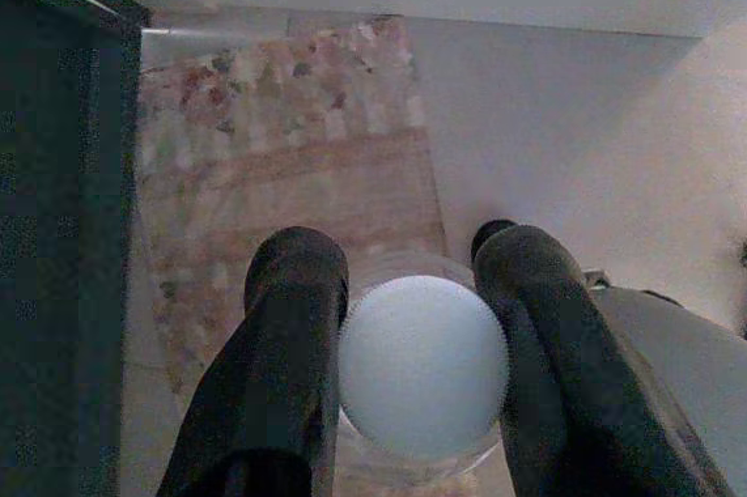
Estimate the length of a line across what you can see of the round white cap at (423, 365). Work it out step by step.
Real size ≈ 2.8 cm
Opposite edges: (423, 275), (423, 459)
Apparent size = 459 − 275 = 184 px
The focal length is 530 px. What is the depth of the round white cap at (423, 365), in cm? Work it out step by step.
Depth = focal length × real size ÷ apparent size = 530 × 2.8 ÷ 184 = 8.1 cm
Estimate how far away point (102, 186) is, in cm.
65.1
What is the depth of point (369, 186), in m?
0.64
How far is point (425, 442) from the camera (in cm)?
7.9
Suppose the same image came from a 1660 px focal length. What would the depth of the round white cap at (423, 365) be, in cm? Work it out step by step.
Depth = focal length × real size ÷ apparent size = 1660 × 2.8 ÷ 184 = 25.3 cm
